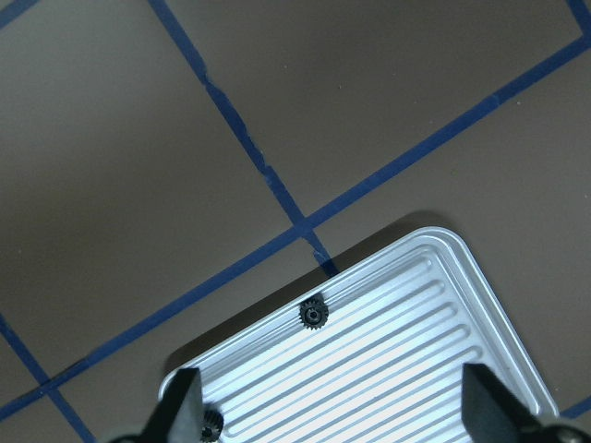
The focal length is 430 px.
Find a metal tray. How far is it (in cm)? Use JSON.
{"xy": [416, 309], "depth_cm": 32.3}
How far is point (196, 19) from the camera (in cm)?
29.9
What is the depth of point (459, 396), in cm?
33.8
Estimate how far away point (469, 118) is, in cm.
30.4
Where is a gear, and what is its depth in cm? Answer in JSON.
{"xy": [312, 309], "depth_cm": 31.8}
